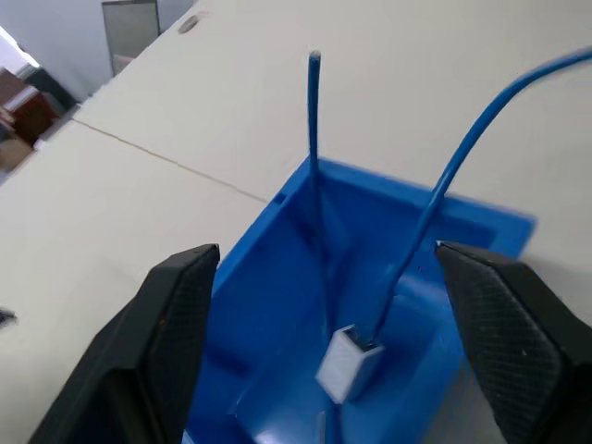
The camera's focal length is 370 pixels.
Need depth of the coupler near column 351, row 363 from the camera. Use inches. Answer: 7.0 inches.
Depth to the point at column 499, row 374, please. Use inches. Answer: 2.8 inches.
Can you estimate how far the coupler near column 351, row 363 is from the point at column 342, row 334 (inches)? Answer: 0.6 inches.
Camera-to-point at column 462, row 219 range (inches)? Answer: 5.9 inches.
